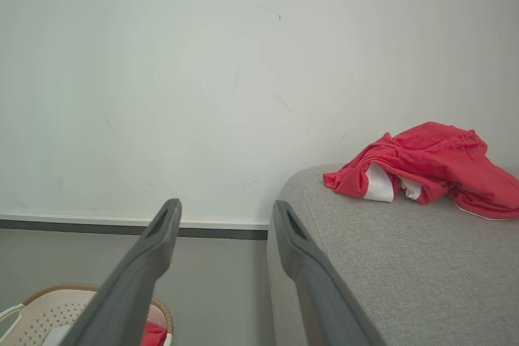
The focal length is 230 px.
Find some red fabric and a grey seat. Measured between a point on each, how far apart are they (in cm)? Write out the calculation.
Red fabric: at (434, 154), depth ~ 28.9 cm
Grey seat: at (436, 265), depth ~ 23.1 cm
Offset in the image plane ~ 13.4 cm
Depth offset = 28.9 - 23.1 = 5.8 cm
Straight-line distance = sqrt(offset in the image plane**2 + depth offset**2) = sqrt(13.4**2 + 5.8**2) = 14.6 cm
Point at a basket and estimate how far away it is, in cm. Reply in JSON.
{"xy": [50, 310], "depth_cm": 45.4}
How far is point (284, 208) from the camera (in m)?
0.099
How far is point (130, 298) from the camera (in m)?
0.065
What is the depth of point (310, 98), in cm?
53.1
